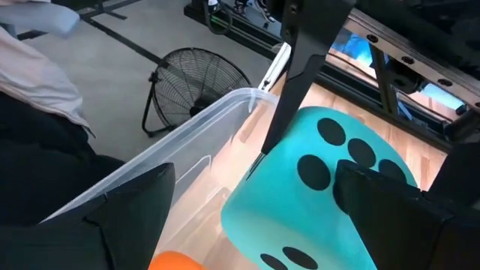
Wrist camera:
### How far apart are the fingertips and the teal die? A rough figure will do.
25 millimetres

